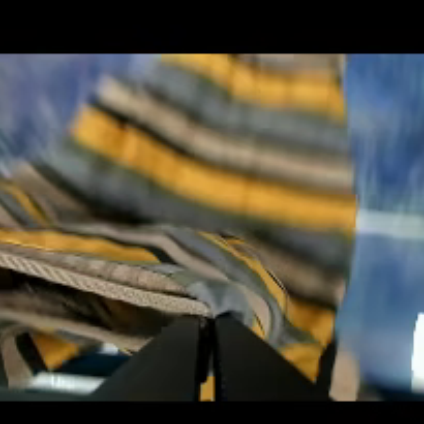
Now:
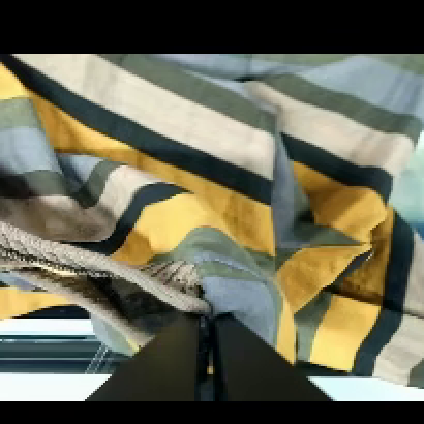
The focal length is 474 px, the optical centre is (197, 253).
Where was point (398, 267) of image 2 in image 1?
[330, 364]
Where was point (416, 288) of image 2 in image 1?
[342, 381]
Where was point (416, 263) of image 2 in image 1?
[342, 363]
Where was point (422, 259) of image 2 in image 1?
[347, 360]
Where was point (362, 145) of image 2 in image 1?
[308, 279]
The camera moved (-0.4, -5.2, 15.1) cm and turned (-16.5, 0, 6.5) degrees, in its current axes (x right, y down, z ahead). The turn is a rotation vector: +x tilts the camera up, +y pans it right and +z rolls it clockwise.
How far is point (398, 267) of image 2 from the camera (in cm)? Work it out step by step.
In image 1: (330, 364)
Lens distortion: small
Corrected for the turn = (330, 364) rotated by (16.5, 0, -6.5) degrees = (331, 210)
Disparity in x = 331 - 398 = -67 px
Pixels from centre = 331 - 197 = 134 px
Depth = (focal length × move right - pixels from centre × move ahead) / disparity = (474 × (-0.4) - 134 × 15.1) / (-67) = (-189.6 - 2023.4) / (-67) = -2213 / (-67) = 33.0 cm
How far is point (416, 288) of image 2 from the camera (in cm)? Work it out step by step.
In image 1: (342, 381)
Lens distortion: small
Corrected for the turn = (342, 381) rotated by (16.5, 0, -6.5) degrees = (343, 225)
Disparity in x = 343 - 416 = -73 px
Pixels from centre = 343 - 197 = 146 px
Depth = (focal length × move right - pixels from centre × move ahead) / disparity = (474 × (-0.4) - 146 × 15.1) / (-73) = (-189.6 - 2204.6) / (-73) = -2394.2 / (-73) = 32.8 cm
